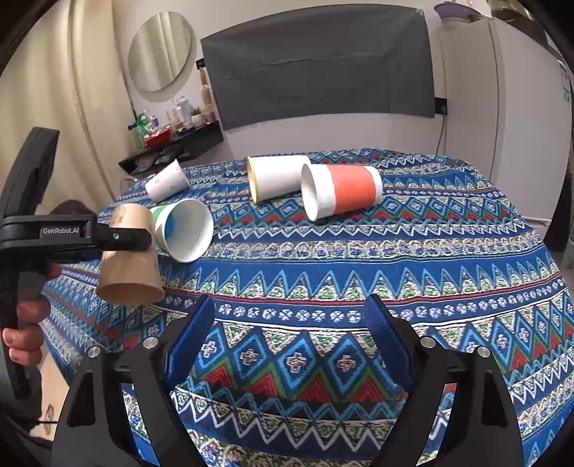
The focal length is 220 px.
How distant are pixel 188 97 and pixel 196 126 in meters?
0.228

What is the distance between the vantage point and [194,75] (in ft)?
3.104

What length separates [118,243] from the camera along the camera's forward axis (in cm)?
13.5

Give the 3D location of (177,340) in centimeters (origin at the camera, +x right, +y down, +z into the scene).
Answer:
(-4.2, 3.9, 7.3)

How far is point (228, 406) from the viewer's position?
0.122 metres

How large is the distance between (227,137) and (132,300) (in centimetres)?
122.3

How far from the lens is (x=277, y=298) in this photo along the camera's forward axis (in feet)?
0.641

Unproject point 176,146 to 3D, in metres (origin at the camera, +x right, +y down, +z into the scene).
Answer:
(-0.591, -0.501, 1.013)

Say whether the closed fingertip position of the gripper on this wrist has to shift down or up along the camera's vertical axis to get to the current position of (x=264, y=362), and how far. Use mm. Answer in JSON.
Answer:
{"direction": "down", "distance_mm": 57}

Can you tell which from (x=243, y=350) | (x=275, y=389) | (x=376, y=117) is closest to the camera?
(x=275, y=389)

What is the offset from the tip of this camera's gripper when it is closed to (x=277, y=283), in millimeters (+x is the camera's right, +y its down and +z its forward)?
(-10, 6, 81)

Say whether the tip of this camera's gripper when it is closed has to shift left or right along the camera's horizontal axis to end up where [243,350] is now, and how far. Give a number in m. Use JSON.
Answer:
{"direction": "left", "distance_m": 0.035}

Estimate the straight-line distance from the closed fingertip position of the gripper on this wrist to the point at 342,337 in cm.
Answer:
6.3

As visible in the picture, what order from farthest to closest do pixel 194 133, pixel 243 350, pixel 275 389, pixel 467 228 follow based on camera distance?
pixel 194 133 → pixel 467 228 → pixel 243 350 → pixel 275 389

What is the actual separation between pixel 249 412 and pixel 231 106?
1.291 metres

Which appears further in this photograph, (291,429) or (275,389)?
(275,389)

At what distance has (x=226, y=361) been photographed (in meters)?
0.152

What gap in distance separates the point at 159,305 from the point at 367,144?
112.4 centimetres

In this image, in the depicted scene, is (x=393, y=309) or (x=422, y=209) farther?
(x=422, y=209)

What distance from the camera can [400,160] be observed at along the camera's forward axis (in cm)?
37.5

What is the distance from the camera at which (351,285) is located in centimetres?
19.2

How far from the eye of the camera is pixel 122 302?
0.164 metres

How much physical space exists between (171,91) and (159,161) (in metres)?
0.484

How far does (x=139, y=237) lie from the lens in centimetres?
15.8

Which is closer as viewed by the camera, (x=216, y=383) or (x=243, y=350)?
(x=216, y=383)

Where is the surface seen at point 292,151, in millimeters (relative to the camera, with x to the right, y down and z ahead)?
(37, -478, 1139)

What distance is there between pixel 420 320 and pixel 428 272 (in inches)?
2.32
